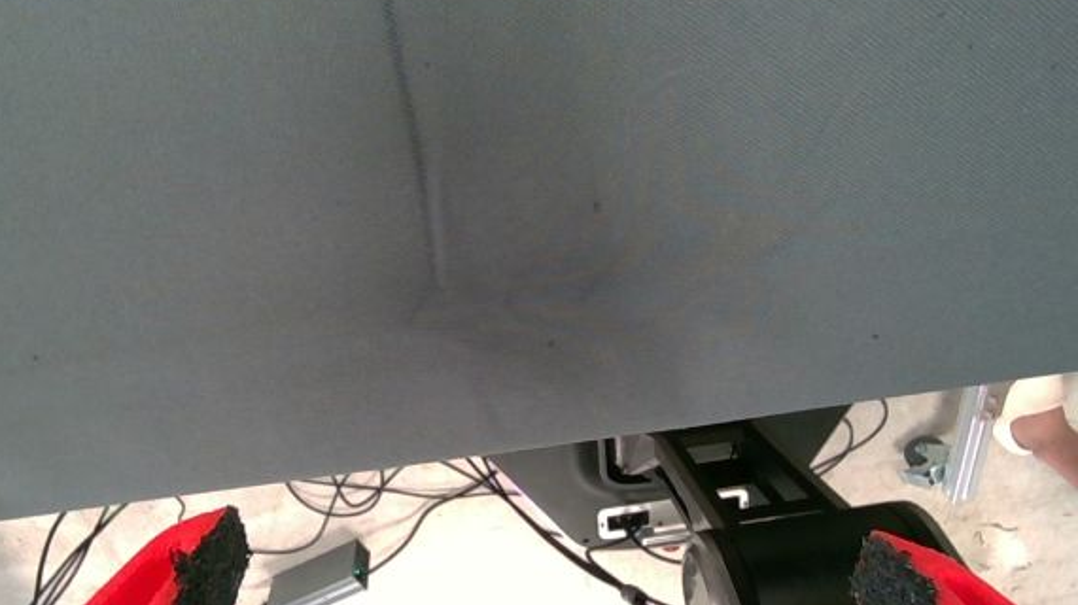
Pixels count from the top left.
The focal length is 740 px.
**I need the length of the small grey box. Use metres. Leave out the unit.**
0.22

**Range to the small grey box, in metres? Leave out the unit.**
1.40

